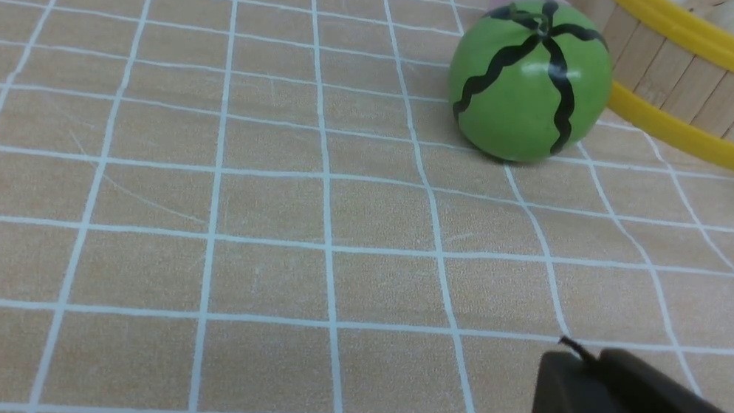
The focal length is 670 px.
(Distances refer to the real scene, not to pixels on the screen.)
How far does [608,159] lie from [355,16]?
173 mm

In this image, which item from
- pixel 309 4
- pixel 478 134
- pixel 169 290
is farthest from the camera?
pixel 309 4

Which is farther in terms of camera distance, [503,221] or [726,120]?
[726,120]

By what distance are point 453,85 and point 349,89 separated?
62 mm

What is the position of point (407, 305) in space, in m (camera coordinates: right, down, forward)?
(0.016, 0.039, 0.261)

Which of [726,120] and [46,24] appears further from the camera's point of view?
[726,120]

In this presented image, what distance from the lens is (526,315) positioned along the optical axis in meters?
0.27

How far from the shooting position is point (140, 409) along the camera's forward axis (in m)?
0.20

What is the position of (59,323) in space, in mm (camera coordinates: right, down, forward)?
(-104, 40, 220)

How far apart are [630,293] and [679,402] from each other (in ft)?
0.67

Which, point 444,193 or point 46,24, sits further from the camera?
point 46,24

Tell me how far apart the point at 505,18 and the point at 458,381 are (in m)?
0.16

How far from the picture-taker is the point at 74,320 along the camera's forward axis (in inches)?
8.73

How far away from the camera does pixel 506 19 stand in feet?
1.00

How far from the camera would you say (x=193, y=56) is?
34.9 centimetres

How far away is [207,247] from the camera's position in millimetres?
258

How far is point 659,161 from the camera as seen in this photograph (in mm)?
377

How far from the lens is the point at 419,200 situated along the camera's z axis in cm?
30.3

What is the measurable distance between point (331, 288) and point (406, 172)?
3.31 inches

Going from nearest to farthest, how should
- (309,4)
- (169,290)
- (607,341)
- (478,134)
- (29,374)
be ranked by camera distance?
(29,374) < (169,290) < (607,341) < (478,134) < (309,4)

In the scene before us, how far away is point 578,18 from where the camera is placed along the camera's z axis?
1.011 feet

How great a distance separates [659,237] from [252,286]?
0.20 meters

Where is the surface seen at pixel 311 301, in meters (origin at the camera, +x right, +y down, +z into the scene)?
(-0.021, 0.036, 0.251)
